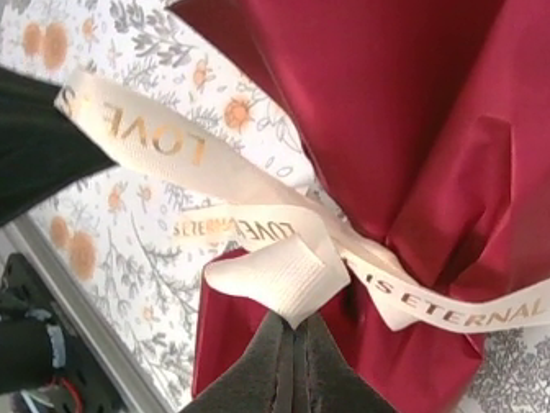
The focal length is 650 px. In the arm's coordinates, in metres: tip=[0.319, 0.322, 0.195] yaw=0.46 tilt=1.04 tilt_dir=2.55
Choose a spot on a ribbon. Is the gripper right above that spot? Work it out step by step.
Ribbon: at (547, 300)
Spot straight below the gripper: (512, 287)
Offset right in the picture: about 0.007 m
Offset up in the picture: about -0.007 m
Picture right, in the arm's axes = (cos(yaw), sin(yaw)) = (cos(0.46), sin(0.46)) = (0.896, 0.444)
Picture up, in the arm's axes = (-sin(yaw), cos(yaw)) = (-0.444, 0.896)
Move = offset right * picture right + offset up * picture up = 0.007 * (0.896, 0.444) + (-0.007) * (-0.444, 0.896) = (0.009, -0.003) m
Goal = tip + move = (0.319, 0.322) + (0.009, -0.003) = (0.328, 0.319) m
Distance to move = sqrt(0.009^2 + (-0.003)^2) = 0.009 m
Lined up (within 0.02 m)? 0.009 < 0.02, so yes
